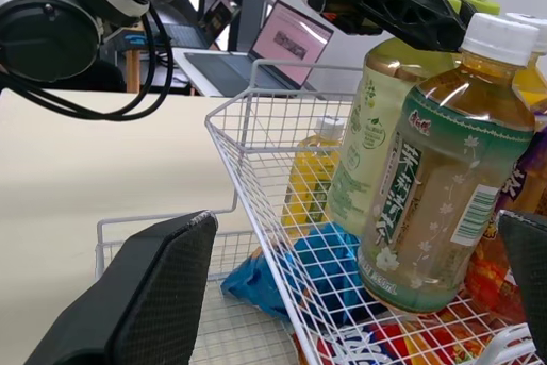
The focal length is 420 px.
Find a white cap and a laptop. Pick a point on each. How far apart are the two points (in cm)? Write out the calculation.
White cap: pixel (494, 38), depth ≈ 17.8 cm
Laptop: pixel (286, 45), depth ≈ 133.6 cm
Gap in the image plane ≈ 43.3 cm
Depth gap = 133.6 − 17.8 = 115.8 cm
Straight-line distance = √(gap in the image plane² + depth gap²) = √(43.3² + 115.8²) = 123.6 cm
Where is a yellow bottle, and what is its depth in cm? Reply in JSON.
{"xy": [312, 171], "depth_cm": 42.4}
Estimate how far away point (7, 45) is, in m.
0.249
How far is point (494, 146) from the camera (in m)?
0.181
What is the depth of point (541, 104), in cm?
21.3
